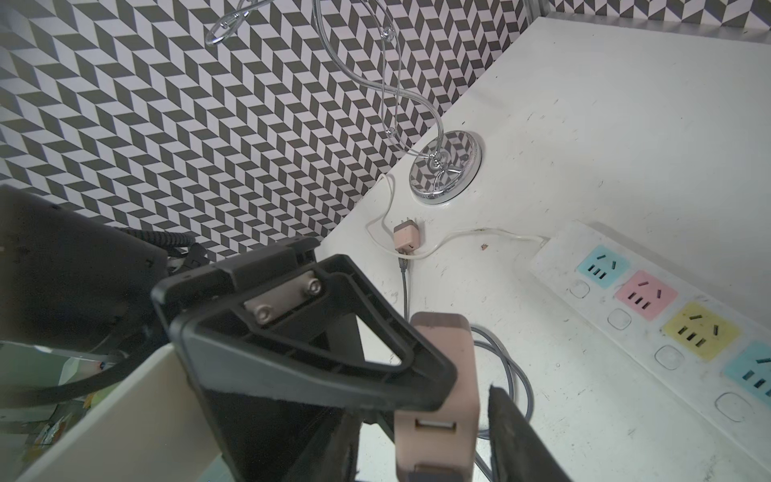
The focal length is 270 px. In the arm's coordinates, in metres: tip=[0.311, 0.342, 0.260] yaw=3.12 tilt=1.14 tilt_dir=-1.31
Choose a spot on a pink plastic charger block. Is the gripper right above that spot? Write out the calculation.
Pink plastic charger block: at (461, 392)
Going straight down, the gripper lands at: (415, 405)
Offset right in the picture: about 0.020 m
Offset up in the picture: about 0.001 m
Picture right, in the arm's axes = (cos(yaw), sin(yaw)) = (cos(3.12), sin(3.12)) = (-1.000, 0.022)
Picture up, in the arm's axes = (-sin(yaw), cos(yaw)) = (-0.022, -1.000)
Move = offset right * picture right + offset up * picture up = 0.020 * (-1.000, 0.022) + 0.001 * (-0.022, -1.000) = (-0.020, -0.001) m
New position = tip + move = (0.311, 0.342) + (-0.020, -0.001) = (0.291, 0.341) m
Length of the move = sqrt((-0.020)^2 + (-0.001)^2) = 0.02002 m
Lined up (within 0.02 m)? 0.02002 >= 0.02, so no
